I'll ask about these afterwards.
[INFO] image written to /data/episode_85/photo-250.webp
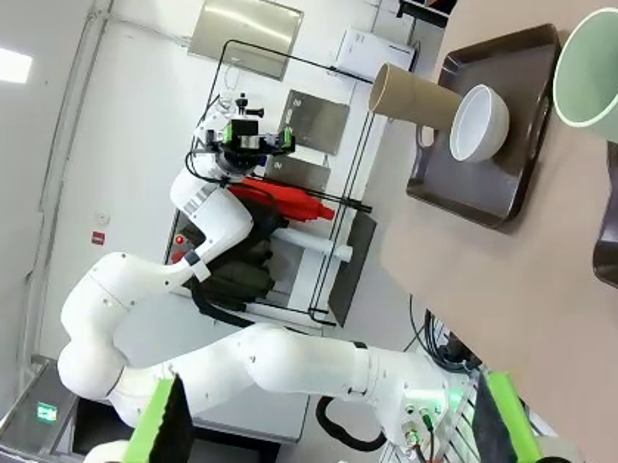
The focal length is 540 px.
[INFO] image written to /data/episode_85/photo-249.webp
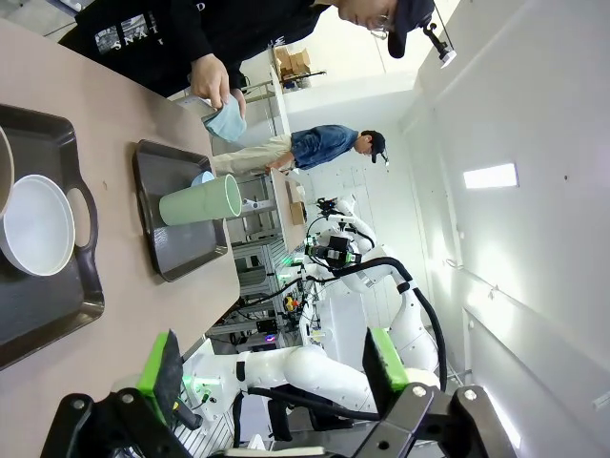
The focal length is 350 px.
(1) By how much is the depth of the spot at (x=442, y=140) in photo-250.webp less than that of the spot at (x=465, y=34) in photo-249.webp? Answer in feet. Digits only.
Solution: 5.3
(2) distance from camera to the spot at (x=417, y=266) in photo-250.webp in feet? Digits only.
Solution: 3.1
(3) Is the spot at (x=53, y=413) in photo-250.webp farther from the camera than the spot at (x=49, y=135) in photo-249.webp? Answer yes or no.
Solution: yes
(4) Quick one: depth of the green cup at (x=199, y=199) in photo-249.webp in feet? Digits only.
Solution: 2.2
